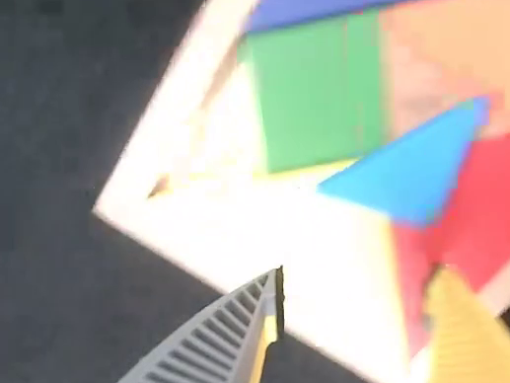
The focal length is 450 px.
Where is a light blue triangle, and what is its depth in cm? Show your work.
Location: (414, 166)
Endpoints: (398, 138), (440, 213)
Size in pixels = sqrt((440 - 398)^2 + (213 - 138)^2) = 86 px
Actual size: about 2.5 cm
Distance = focal length * actual size / size in pixels = 450 * 2.5 / 86 = 13.1 cm
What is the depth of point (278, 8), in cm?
11.5
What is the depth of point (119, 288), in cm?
15.2
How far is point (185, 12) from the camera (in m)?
0.120
